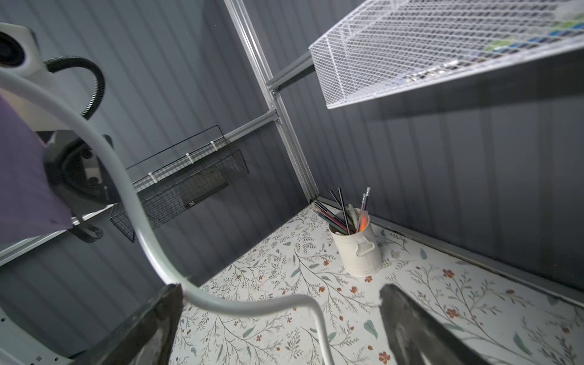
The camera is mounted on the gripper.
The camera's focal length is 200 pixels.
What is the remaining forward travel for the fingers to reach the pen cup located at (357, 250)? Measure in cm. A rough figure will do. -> About 26 centimeters, forward only.
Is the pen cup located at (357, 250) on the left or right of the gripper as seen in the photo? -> The answer is right.
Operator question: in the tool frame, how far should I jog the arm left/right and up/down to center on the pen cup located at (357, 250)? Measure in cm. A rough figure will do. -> Move the gripper 15 centimeters right and 23 centimeters down.
